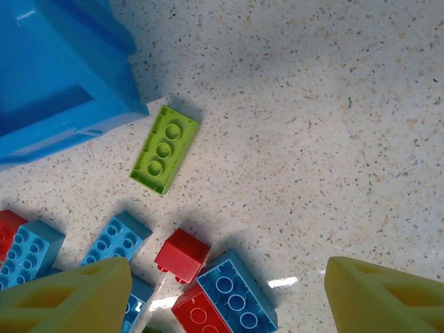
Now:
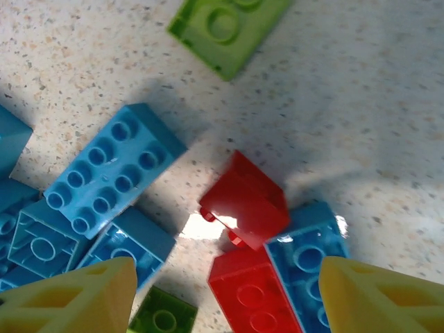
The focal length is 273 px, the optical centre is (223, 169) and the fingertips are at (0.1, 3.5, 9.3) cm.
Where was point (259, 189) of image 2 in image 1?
[187, 249]
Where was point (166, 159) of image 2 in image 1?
[137, 241]
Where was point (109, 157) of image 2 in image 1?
[107, 245]
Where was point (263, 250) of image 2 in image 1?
[197, 284]
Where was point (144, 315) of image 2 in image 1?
out of view
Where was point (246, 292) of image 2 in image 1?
[195, 313]
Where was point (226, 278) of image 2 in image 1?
[181, 305]
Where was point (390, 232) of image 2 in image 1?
[277, 261]
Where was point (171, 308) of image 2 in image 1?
out of view
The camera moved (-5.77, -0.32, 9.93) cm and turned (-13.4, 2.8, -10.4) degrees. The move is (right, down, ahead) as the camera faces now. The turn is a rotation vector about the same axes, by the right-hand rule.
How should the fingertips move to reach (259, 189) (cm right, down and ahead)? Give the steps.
Same point in image 1: (187, 249)
Lens distortion: small
Without the rotation = (187, 249) rotated by (13.4, -2.8, 10.4) degrees = (167, 175)
Parallax in x = 167 - 259 = -92 px
Pixels from centre = 167 - 223 = -56 px
Depth = (focal length × move right - pixels from centre × move ahead) / parallax = (273 × (-5.77) - (-56) × 9.93) / (-92) = (-1575.21 - (-556.08)) / (-92) = -1019.13 / (-92) = 11.1 cm
Right of the camera = (x - centre x) × depth / focal length = (259 - 223) × 11.1 / 273 = 1.5 cm
Down from the camera = (y - centre y) × depth / focal length = (189 - 169) × 11.1 / 273 = 0.8 cm
Offset = (right, down, depth) - fingertips = (1.5, 0.8, 11.1) - (0.1, 3.5, 9.3) = (1.4, -2.7, 1.8) cm
Between the fingers? no
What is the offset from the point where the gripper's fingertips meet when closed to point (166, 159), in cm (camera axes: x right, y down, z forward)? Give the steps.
Same point in image 1: (137, 241)
Lens distortion: small
Without the rotation = (137, 241) rotated by (13.4, -2.8, 10.4) degrees = (119, 159)
Parallax in x = 119 - 166 = -47 px
Pixels from centre = 119 - 223 = -104 px
Depth = (focal length × move right - pixels from centre × move ahead) / parallax = (273 × (-5.77) - (-104) × 9.93) / (-47) = (-1575.21 - (-1032.72)) / (-47) = -542.49 / (-47) = 11.5 cm
Right of the camera = (x - centre x) × depth / focal length = (166 - 223) × 11.5 / 273 = -2.4 cm
Down from the camera = (y - centre y) × depth / focal length = (159 - 169) × 11.5 / 273 = -0.4 cm
Offset = (right, down, depth) - fingertips = (-2.4, -0.4, 11.5) - (0.1, 3.5, 9.3) = (-2.5, -3.9, 2.2) cm
Between the fingers? no
